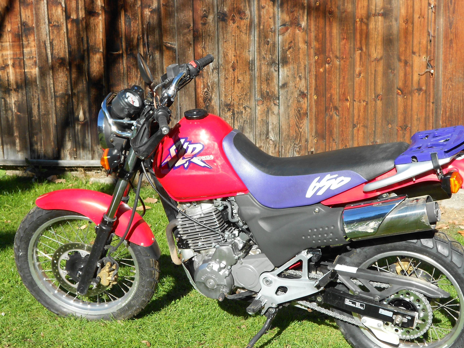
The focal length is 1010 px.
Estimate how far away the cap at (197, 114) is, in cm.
397.9
